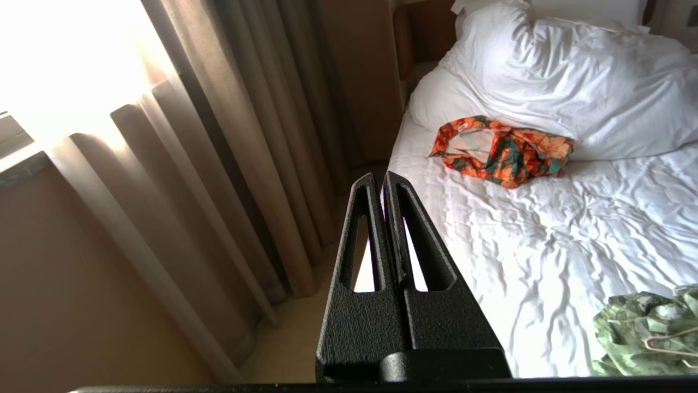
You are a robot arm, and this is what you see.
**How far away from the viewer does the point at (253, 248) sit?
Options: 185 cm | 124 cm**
124 cm

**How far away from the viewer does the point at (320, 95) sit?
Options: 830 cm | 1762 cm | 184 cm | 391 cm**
184 cm

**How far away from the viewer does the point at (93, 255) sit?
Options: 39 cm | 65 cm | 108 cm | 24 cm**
65 cm

